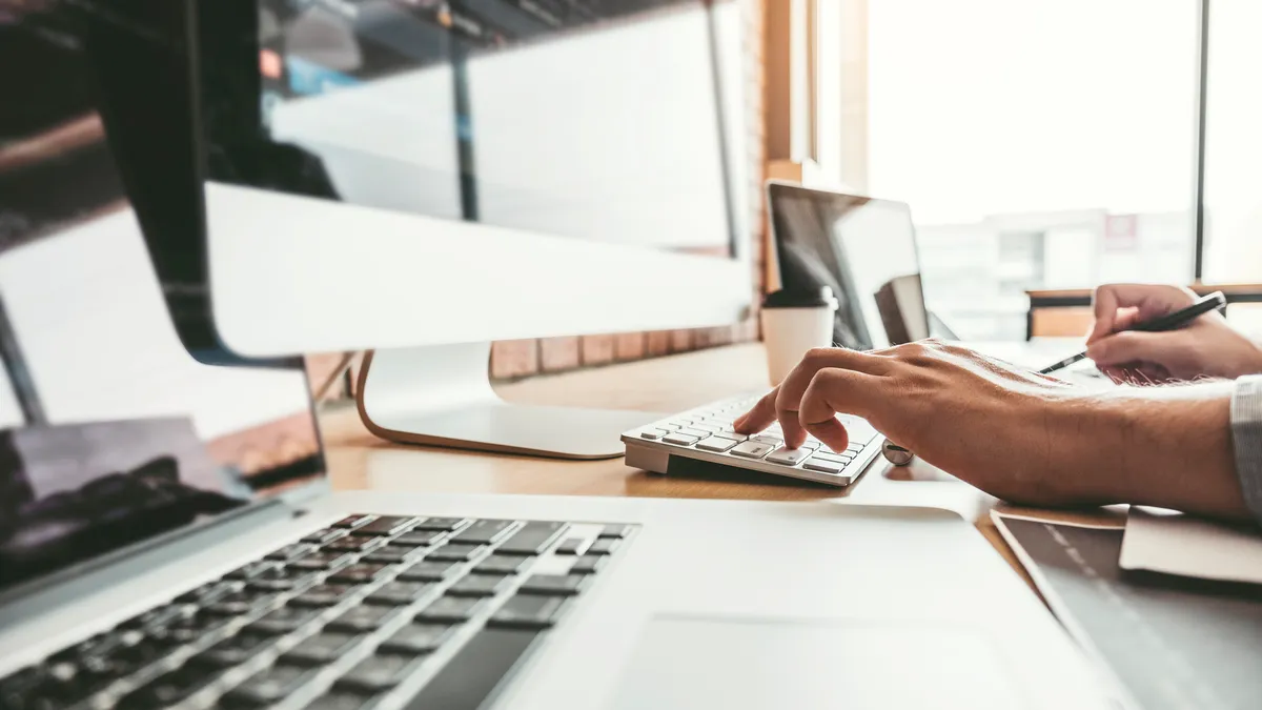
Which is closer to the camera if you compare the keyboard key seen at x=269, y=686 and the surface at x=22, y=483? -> The keyboard key seen at x=269, y=686
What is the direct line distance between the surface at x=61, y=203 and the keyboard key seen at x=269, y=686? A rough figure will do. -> 17 cm
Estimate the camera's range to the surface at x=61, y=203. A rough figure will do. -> 25 cm
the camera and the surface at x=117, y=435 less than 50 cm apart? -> Yes
